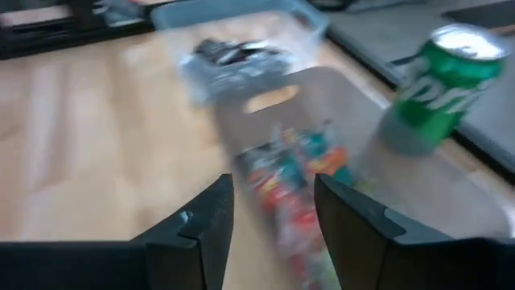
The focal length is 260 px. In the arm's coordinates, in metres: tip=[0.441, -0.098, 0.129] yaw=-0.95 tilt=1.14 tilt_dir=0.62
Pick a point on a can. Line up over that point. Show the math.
Can: at (434, 84)
Where the gripper would land: (269, 286)
Gap right in the picture ≈ 0.143 m
Gap up in the picture ≈ 0.129 m
Picture right, in the arm's axes = (cos(yaw), sin(yaw)) = (cos(-0.95), sin(-0.95)) = (0.582, -0.813)
Picture up, in the arm's axes = (-sin(yaw), cos(yaw)) = (0.813, 0.582)
Move = gap right × picture right + gap up × picture up = 0.143 × (0.582, -0.813) + 0.129 × (0.813, 0.582) = (0.188, -0.041) m
Goal = tip + move = (0.441, -0.098) + (0.188, -0.041) = (0.629, -0.139) m
Distance to move = √(0.188² + (-0.041)²) = 0.192 m
Lined up before the move (within 0.02 m)? 0.192 ≥ 0.02, so no
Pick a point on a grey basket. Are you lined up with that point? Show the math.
Grey basket: at (330, 105)
Where the gripper would land: (269, 286)
Gap right in the picture ≈ 0.072 m
Gap up in the picture ≈ 0.173 m
Picture right, in the arm's axes = (cos(yaw), sin(yaw)) = (cos(-0.95), sin(-0.95)) = (0.582, -0.813)
Picture up, in the arm's axes = (-sin(yaw), cos(yaw)) = (0.813, 0.582)
Move = gap right × picture right + gap up × picture up = 0.072 × (0.582, -0.813) + 0.173 × (0.813, 0.582) = (0.183, 0.042) m
Goal = tip + move = (0.441, -0.098) + (0.183, 0.042) = (0.624, -0.056) m
Distance to move = √(0.183² + 0.042²) = 0.188 m
Lined up (within 0.02 m)? 0.188 ≥ 0.02, so no
